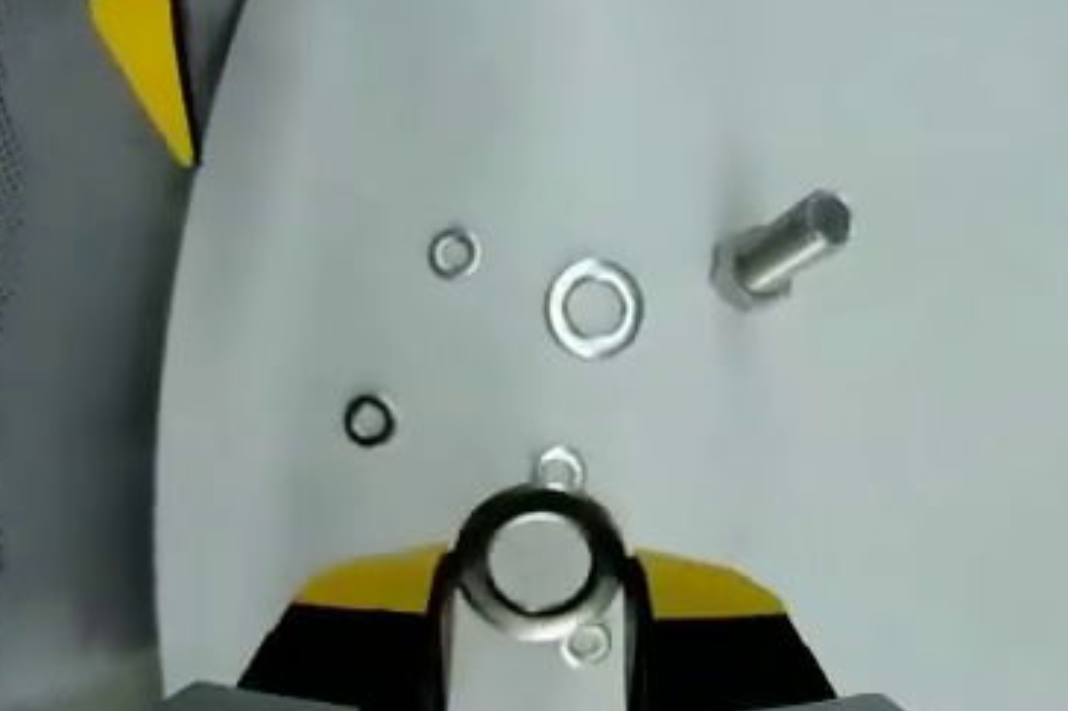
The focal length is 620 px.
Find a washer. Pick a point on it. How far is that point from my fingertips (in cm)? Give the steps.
Where the fingertips would meet: at (533, 569), depth ≈ 12.5 cm
Washer: at (595, 346), depth ≈ 22.5 cm
Forward = object depth - fingertip depth = 22.5 - 12.5 = 10.0 cm
Right of the fingertips ≈ 2.5 cm
Down from the fingertips ≈ -4.0 cm
Distance = √(forward² + right² + down²) = √(10.0² + 2.5² + (-4.0)²) = 11.1 cm
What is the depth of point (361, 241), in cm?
23.1
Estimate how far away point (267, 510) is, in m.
0.21
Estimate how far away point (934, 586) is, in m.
0.20
